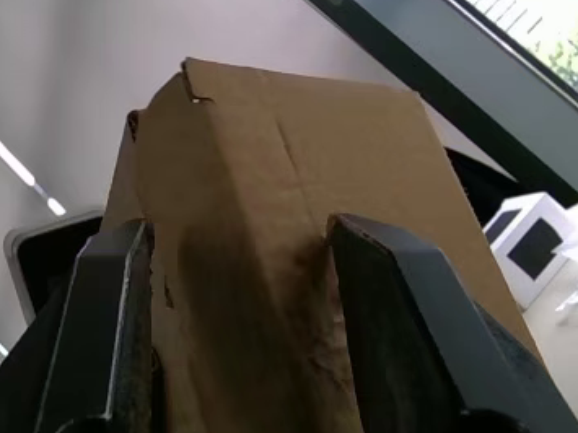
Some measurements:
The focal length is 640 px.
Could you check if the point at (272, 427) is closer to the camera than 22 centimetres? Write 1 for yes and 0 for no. 1
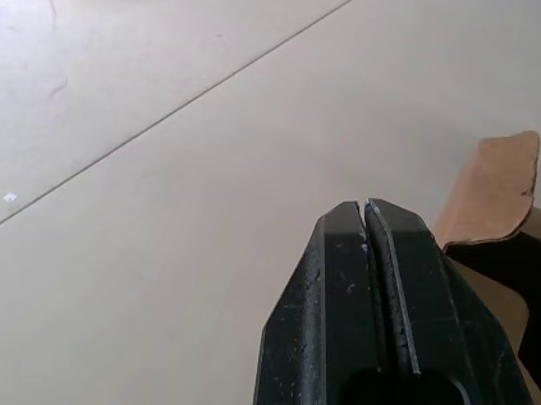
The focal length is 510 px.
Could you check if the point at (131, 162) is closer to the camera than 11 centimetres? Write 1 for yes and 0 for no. 0
